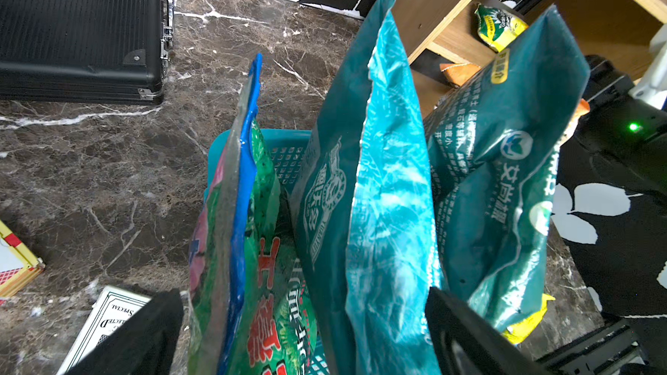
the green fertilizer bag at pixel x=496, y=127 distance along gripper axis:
10.2 centimeters
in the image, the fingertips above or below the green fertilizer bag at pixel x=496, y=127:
below
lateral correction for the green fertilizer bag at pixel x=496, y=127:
right
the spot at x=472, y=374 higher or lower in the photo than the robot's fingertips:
lower
